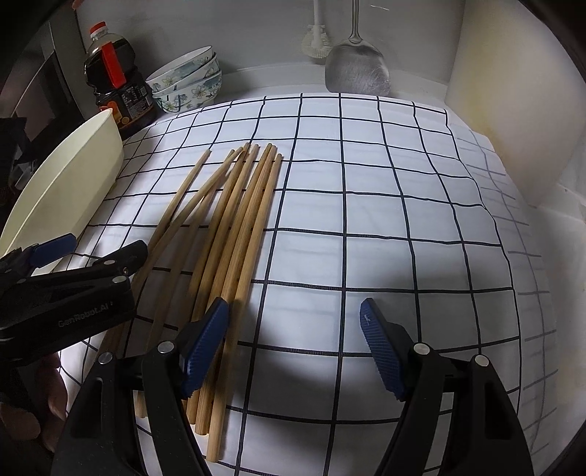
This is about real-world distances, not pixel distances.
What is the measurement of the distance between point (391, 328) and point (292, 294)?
6.3 cm

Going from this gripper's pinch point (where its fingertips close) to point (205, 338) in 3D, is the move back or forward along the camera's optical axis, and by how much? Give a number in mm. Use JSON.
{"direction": "back", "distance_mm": 46}

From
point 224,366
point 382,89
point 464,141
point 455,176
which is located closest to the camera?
point 224,366

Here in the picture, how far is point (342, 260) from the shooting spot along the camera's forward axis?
141 millimetres

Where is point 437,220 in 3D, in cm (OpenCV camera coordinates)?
(11.1, -2.3, 14.9)

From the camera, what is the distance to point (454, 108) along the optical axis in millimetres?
269

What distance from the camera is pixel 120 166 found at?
0.21 metres

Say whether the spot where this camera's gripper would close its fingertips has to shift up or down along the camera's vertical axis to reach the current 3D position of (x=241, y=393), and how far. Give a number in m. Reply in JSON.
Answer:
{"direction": "down", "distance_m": 0.042}

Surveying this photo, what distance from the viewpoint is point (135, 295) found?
13.5 cm

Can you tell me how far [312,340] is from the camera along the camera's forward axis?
0.383 ft

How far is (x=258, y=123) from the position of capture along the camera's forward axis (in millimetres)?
228

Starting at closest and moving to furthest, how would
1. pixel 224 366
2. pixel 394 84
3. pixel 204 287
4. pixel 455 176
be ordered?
pixel 224 366 → pixel 204 287 → pixel 455 176 → pixel 394 84

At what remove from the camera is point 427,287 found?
4.94 inches

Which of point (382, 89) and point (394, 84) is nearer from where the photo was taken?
point (382, 89)

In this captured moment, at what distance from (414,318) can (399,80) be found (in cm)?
40.0

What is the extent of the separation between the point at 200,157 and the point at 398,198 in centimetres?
19.9

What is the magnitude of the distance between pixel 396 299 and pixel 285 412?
91mm

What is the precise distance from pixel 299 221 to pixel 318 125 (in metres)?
0.13

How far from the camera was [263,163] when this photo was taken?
0.633 feet

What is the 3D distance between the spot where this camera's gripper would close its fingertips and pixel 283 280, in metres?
0.02

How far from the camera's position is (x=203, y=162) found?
20.5 centimetres

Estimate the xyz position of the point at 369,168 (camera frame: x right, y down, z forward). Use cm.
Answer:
(6.6, -7.1, 18.3)

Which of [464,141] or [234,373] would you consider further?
[464,141]

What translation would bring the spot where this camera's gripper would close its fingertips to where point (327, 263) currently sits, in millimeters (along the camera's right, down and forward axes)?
(20, -28, 11)

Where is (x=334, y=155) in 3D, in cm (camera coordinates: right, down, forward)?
(3.7, -8.8, 19.5)

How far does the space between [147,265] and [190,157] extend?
0.13m

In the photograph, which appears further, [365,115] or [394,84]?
[394,84]
